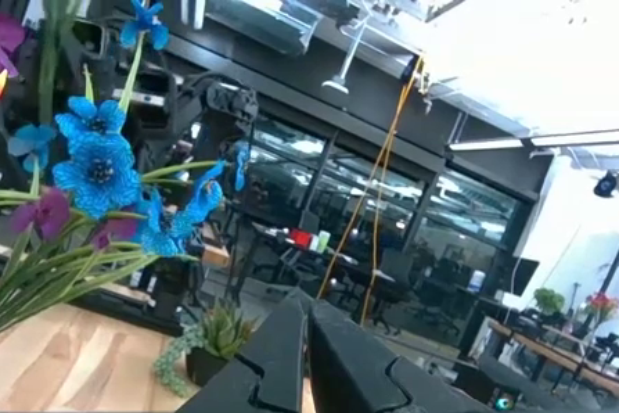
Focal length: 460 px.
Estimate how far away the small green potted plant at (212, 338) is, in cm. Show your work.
True size ≈ 13.1 cm
Endpoints: (166, 386), (239, 312)
Apparent size = sqrt((239 - 166)^2 + (386 - 312)^2) = 104 px
Distance = focal length * true size / apparent size = 460 * 13.1 / 104 = 57.9 cm
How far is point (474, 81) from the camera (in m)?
3.984
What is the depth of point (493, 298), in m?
3.799
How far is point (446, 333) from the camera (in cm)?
463.6
